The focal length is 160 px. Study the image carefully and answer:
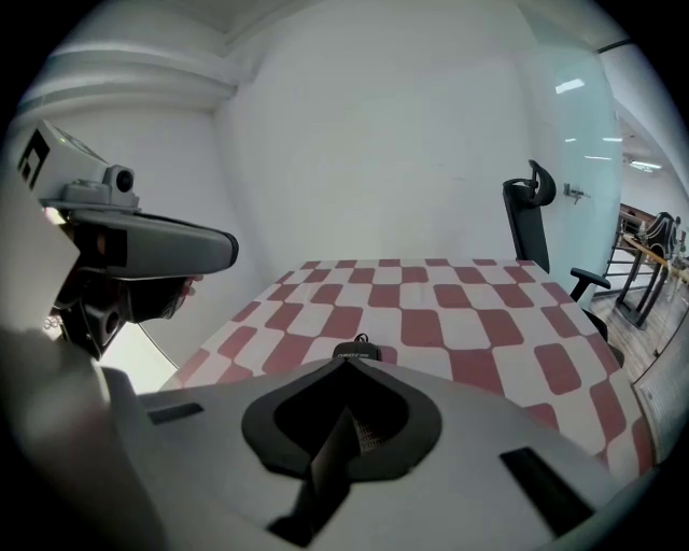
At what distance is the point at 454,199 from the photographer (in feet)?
2.544

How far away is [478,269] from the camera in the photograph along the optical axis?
0.354 meters

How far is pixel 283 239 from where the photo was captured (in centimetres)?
121.7

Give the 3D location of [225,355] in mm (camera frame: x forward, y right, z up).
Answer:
(251, -231, -153)

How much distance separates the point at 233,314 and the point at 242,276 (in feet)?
1.143

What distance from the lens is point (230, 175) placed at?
1041 millimetres

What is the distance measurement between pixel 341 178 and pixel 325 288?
0.781 m

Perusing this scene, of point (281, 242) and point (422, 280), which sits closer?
point (422, 280)

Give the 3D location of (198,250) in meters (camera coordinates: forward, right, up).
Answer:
(0.071, -0.081, 0.014)

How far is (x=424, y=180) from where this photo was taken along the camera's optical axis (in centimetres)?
77.5

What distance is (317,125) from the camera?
0.749 m

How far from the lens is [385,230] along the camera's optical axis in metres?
0.980

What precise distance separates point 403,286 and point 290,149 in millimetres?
1090

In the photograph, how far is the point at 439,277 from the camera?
363 mm

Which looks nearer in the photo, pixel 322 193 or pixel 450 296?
pixel 450 296

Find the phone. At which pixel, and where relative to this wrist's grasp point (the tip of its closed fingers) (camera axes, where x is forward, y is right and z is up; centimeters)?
(354,350), offset (6.4, 1.6, -3.0)

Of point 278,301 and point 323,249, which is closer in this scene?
point 278,301

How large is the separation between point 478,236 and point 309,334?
109.0 cm
